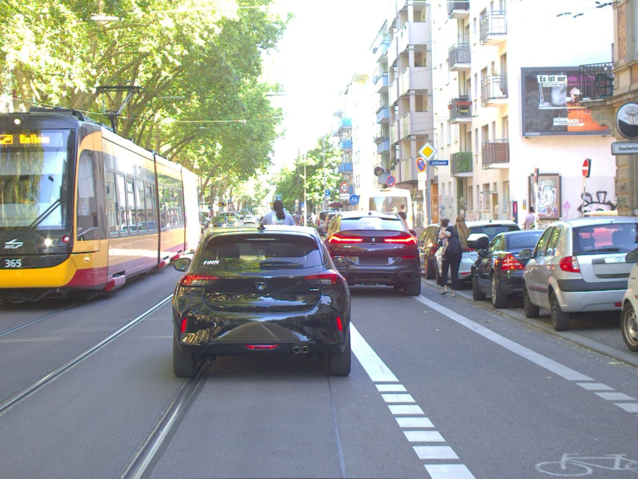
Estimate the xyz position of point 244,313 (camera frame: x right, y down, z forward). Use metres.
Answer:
(-0.66, 0.65, 12.17)

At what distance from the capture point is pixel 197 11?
57.4m

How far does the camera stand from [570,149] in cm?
5598

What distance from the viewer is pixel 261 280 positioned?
12.2m

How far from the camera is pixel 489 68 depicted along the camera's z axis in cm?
6664

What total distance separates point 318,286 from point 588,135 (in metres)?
45.2

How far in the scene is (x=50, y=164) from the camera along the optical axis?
79.8 ft

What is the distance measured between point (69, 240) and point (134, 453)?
1505cm

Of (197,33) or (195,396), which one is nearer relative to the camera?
(195,396)

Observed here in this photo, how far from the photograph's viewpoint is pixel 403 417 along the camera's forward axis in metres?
10.6

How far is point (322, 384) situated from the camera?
1249 centimetres

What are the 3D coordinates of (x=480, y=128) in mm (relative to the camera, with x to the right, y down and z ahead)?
(8282, -5640, 70361)

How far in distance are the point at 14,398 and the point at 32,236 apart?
12.4m

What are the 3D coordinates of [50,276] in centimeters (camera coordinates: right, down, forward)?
(-464, 63, 2358)

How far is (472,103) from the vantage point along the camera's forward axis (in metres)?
68.4

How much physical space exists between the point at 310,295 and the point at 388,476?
425cm

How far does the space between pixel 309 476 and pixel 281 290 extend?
431cm

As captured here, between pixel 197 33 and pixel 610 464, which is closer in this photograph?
pixel 610 464

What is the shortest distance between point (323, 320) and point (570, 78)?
4496 centimetres

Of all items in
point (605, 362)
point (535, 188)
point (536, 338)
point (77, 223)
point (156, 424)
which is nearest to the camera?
point (156, 424)

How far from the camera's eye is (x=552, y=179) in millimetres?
55920

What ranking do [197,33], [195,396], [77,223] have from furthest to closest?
1. [197,33]
2. [77,223]
3. [195,396]

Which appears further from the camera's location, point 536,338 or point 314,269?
point 536,338
